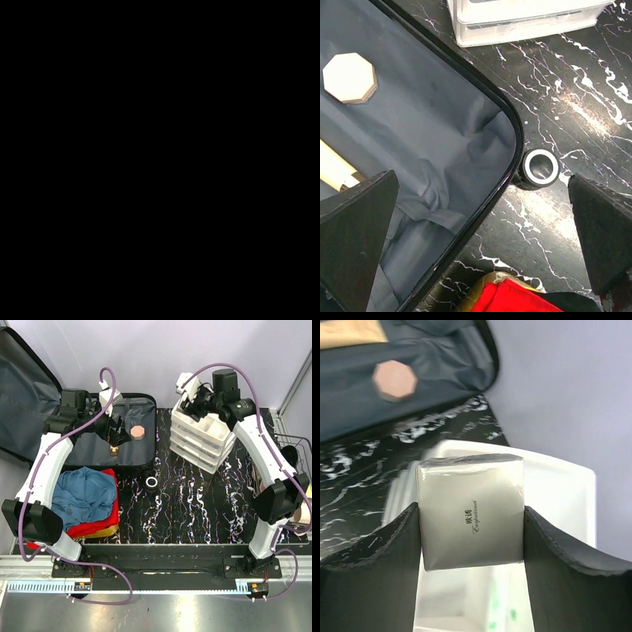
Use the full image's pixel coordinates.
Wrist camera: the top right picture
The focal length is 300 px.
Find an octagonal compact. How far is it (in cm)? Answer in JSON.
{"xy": [350, 78], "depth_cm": 39.1}
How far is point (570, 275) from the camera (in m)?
0.421
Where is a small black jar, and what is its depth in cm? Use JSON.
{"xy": [539, 168], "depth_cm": 39.5}
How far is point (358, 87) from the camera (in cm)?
39.2
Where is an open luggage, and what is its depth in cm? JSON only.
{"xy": [423, 138], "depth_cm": 42.2}
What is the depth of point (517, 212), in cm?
42.8
